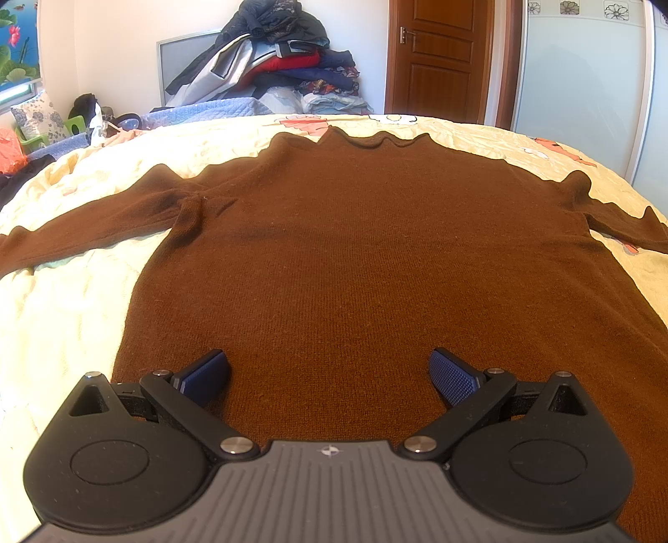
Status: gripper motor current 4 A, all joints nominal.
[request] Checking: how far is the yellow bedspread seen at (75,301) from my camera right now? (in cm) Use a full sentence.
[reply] The yellow bedspread seen at (75,301) is at a depth of 16.9 centimeters.
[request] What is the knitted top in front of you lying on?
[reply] A bed with a patterned cover
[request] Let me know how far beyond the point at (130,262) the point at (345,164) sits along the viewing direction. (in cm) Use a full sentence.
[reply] Depth-wise, the point at (345,164) exceeds the point at (130,262) by 13.7 centimeters.
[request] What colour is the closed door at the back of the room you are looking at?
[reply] Brown
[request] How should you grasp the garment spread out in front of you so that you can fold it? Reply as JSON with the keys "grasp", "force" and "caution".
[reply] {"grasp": "pinch the fabric at a sleeve end or hem edge", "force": "gentle", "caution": "avoid snagging the knit or pinching the bedding underneath"}
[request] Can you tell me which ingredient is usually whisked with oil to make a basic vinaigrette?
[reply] Vinegar
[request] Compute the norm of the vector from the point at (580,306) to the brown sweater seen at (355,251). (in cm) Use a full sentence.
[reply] Measured in 3D, the distance from the point at (580,306) to the brown sweater seen at (355,251) is 16.5 centimeters.
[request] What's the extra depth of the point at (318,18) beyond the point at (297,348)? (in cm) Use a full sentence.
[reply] From the viewpoint, the point at (318,18) is farther than the point at (297,348) by approximately 151.3 centimeters.
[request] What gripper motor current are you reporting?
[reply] My gripper motor current is 4 A.
